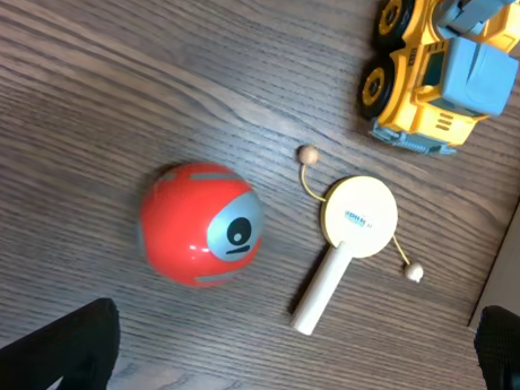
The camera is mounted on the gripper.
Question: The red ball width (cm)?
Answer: ~5.2 centimetres

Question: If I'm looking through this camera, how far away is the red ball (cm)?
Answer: ~15.3 centimetres

